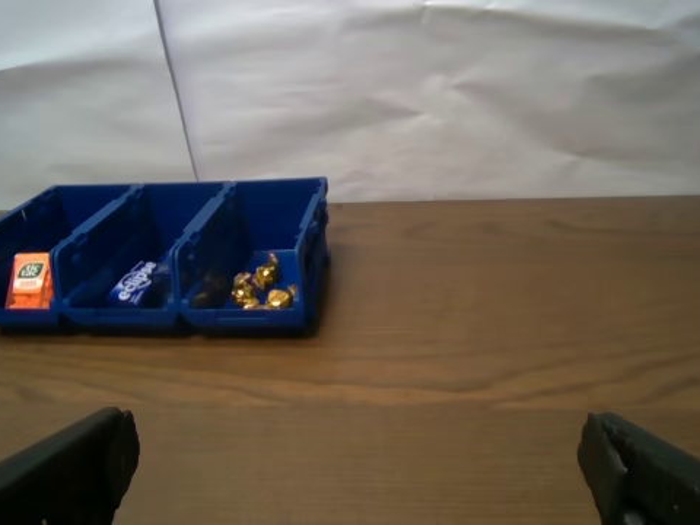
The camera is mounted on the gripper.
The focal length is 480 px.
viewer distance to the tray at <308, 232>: 388 mm
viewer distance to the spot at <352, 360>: 362 mm
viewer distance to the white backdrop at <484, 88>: 532 mm
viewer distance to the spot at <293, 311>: 361 mm
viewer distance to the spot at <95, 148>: 621 mm
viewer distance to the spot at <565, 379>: 326 mm
